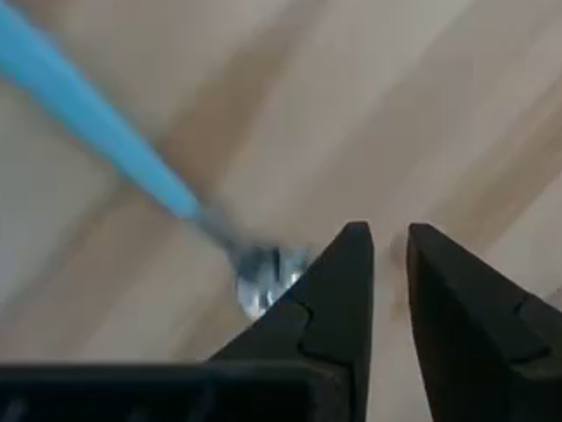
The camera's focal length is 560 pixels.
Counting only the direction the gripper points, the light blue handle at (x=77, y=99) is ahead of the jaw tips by 6.4 centimeters.
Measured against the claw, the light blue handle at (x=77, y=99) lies left.
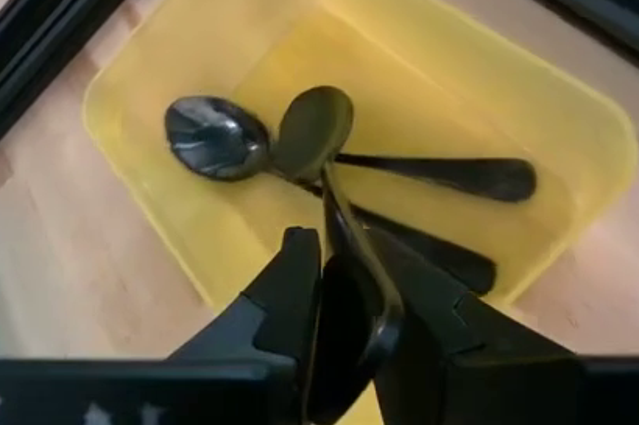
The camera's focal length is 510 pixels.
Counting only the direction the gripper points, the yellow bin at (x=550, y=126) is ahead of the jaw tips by 8.5 centimeters.
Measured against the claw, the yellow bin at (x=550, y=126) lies right.
